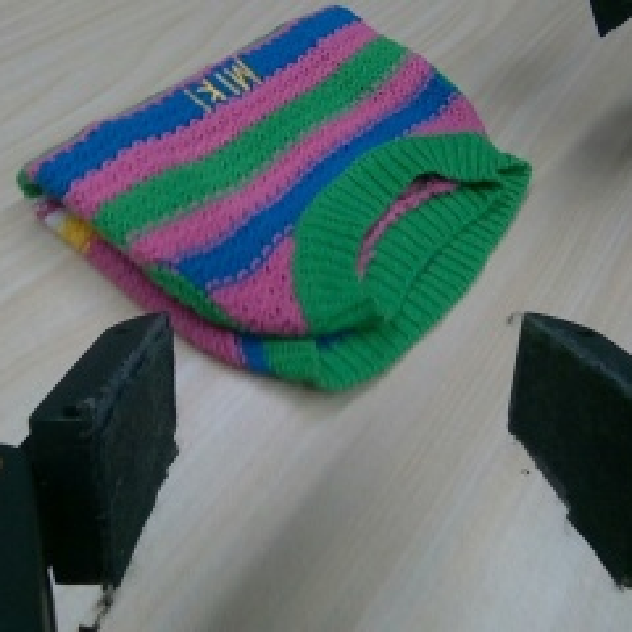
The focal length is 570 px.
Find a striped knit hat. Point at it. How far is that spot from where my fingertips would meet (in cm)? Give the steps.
Where the fingertips would meet: at (346, 349), depth: about 11.2 cm
Striped knit hat: at (288, 201), depth: about 20.3 cm
Ahead = object depth - fingertip depth = 20.3 - 11.2 = 9.1 cm
Right of the fingertips: about -1.2 cm
Down from the fingertips: about -4.7 cm
Distance = sqrt(ahead^2 + right^2 + down^2) = sqrt(9.1^2 + (-1.2)^2 + (-4.7)^2) = 10.3 cm
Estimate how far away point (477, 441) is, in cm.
17.3
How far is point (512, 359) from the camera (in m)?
0.192
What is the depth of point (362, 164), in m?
0.219
